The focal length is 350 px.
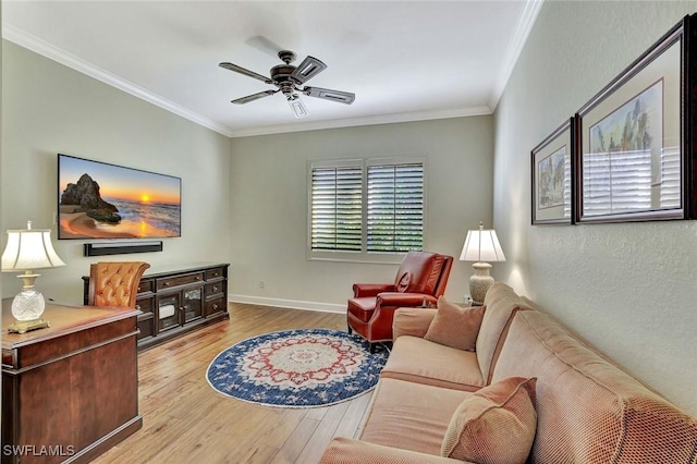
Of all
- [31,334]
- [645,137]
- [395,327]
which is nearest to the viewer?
[645,137]

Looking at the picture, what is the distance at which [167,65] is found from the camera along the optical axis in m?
3.46

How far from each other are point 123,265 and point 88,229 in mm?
1190

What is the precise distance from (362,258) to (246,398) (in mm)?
2747

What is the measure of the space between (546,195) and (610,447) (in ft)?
5.39

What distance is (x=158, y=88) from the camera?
4.02 m

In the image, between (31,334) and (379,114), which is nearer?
(31,334)

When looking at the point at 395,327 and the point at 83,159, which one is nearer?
the point at 395,327

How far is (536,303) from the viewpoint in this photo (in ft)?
7.62

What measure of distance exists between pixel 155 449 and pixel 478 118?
184 inches

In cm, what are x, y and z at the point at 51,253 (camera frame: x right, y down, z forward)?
(-175, 13, 208)

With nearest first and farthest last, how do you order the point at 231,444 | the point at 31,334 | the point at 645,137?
the point at 645,137
the point at 31,334
the point at 231,444

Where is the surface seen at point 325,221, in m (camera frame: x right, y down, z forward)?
(-0.35, -0.15, 5.27)

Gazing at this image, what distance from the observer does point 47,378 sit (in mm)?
1768

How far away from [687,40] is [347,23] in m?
2.27

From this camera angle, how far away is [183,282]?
4.09 metres

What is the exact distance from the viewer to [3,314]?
2182 mm

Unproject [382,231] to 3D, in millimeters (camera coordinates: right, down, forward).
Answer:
(482, -8, 4965)

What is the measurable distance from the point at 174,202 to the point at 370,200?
2.61 metres

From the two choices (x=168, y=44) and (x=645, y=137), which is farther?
(x=168, y=44)

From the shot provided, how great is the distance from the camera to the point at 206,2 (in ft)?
8.21

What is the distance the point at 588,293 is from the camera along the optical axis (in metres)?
1.58

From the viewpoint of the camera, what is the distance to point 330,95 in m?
3.13
